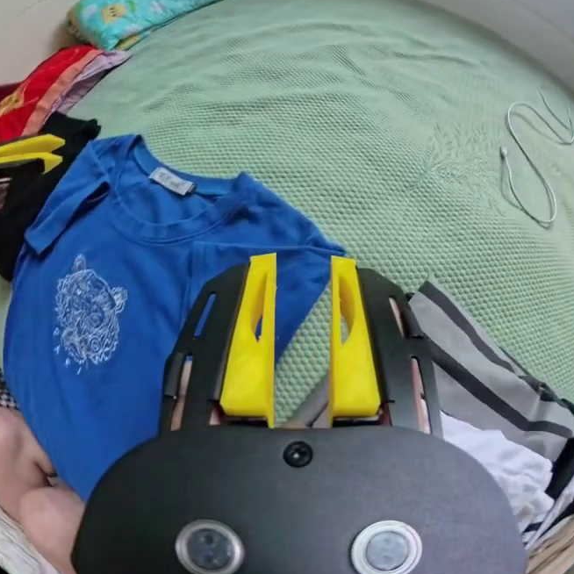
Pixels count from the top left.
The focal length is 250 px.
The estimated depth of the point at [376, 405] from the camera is 6.1 centimeters.
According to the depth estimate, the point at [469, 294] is 20.3 centimeters from the camera.
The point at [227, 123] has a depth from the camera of 27.9 centimeters.
